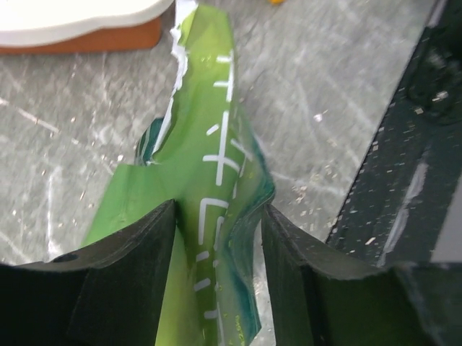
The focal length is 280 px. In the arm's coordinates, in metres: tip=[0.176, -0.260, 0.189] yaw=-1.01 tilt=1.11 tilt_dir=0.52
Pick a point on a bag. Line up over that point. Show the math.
Bag: pixel (210, 144)
Spot straight below the gripper: (218, 208)
Error right in the picture ≈ -0.005 m
Error up in the picture ≈ 0.031 m
Picture right, in the arm's axes = (cos(yaw), sin(yaw)) = (cos(-1.01), sin(-1.01)) = (0.532, -0.847)
Picture up, in the arm's axes = (-sin(yaw), cos(yaw)) = (0.847, 0.532)
Move = error right × picture right + error up × picture up = -0.005 × (0.532, -0.847) + 0.031 × (0.847, 0.532) = (0.024, 0.021) m
New position = tip + move = (0.176, -0.260) + (0.024, 0.021) = (0.200, -0.239) m
Length of the move = √(0.024² + 0.021²) = 0.032 m
Already lined up (within 0.02 m)? 0.032 ≥ 0.02, so no
